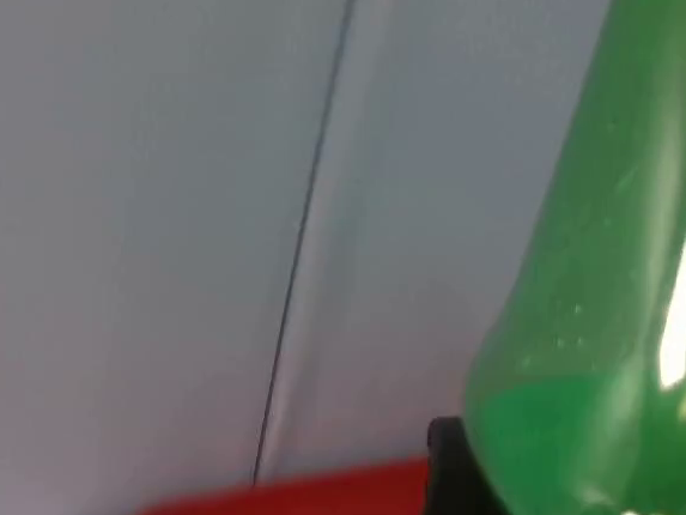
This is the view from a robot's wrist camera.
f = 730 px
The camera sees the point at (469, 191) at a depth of 0.44 meters.
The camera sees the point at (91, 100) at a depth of 0.35 meters.
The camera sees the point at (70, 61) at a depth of 0.34 meters.
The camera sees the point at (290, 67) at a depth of 0.38 meters.
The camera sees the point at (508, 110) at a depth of 0.42 meters.
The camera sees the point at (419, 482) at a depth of 0.53 meters.
